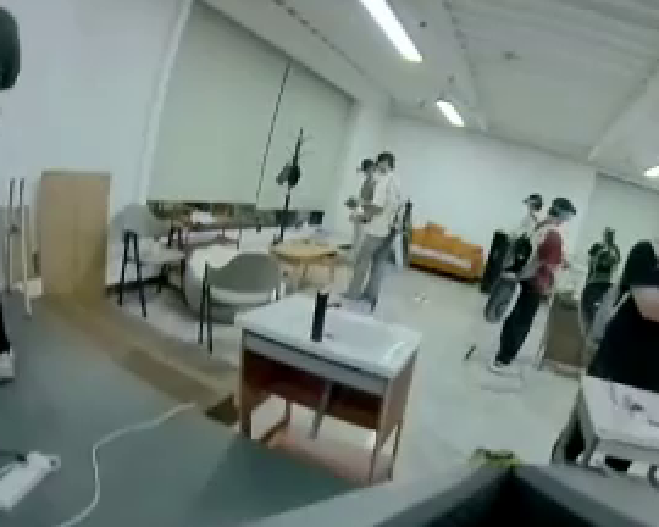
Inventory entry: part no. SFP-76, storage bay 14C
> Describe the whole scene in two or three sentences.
A bright room with white walls and ceiling lights holds several people standing around, some of them wearing caps. A small white-topped sink cabinet with a dark faucet stands near the middle, with chairs, a round wooden table and a coat stand behind it. An orange sofa sits against the far wall, and a white cord runs across the grey surface in the foreground.
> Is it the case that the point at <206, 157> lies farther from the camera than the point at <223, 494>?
Yep.
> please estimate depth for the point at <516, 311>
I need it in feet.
About 9.1 ft.
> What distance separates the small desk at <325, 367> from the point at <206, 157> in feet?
About 11.3 ft.
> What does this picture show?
It shows an indoor room with several people standing among assorted furniture.
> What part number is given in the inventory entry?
SFP-76
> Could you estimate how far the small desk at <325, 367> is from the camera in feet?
About 4.2 ft.
